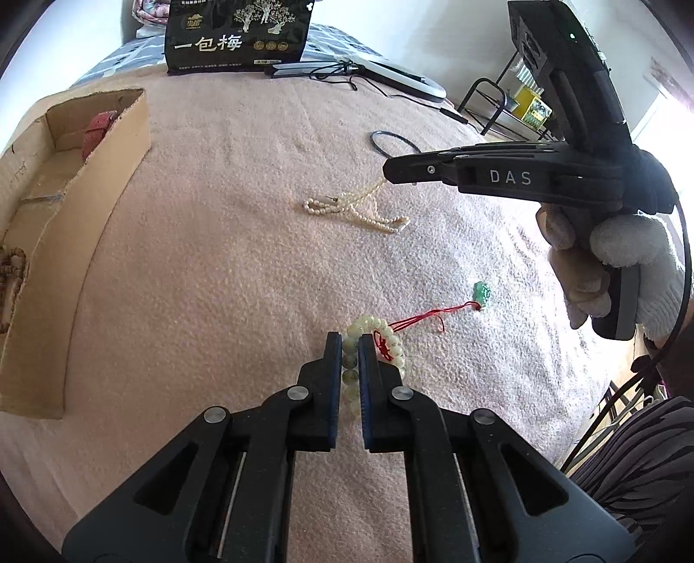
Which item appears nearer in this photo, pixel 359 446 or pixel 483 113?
pixel 359 446

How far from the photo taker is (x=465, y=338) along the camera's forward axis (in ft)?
0.61

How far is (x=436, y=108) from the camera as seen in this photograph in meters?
0.47

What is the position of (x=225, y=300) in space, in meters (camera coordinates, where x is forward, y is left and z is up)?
(0.145, 0.072, -0.016)

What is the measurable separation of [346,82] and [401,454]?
49.1 centimetres

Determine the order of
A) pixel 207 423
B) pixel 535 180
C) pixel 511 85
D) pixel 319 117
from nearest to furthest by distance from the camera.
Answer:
pixel 207 423, pixel 535 180, pixel 319 117, pixel 511 85

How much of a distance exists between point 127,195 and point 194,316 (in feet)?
0.41

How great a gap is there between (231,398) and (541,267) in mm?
357

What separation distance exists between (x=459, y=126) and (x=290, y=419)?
56.2 cm

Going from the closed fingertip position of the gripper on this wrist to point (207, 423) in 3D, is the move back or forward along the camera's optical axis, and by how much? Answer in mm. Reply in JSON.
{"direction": "back", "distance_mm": 69}

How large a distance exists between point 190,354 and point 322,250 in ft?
0.36

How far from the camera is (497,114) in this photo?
4.563ft

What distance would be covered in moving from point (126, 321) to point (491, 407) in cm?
25.4

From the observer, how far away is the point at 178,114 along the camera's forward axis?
222 mm

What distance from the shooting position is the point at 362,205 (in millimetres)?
222

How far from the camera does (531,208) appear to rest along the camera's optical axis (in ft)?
1.20

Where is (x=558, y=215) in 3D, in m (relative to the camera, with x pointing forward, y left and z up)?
(0.112, -0.117, 0.032)

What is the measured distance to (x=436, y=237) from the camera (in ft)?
0.76

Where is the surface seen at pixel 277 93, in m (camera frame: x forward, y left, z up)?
(0.300, 0.098, 0.249)

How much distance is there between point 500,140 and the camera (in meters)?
1.65

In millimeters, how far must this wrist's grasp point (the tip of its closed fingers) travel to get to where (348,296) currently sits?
46

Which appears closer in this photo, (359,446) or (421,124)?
(359,446)

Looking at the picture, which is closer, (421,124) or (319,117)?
(319,117)

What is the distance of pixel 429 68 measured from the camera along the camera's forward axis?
148.5cm

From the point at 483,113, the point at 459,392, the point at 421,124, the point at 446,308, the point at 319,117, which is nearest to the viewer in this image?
the point at 459,392

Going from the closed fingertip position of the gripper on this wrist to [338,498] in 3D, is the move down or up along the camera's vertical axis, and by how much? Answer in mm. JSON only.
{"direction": "down", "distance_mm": 89}

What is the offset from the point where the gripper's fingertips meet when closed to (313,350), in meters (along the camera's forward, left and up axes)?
(0.018, 0.019, -0.010)
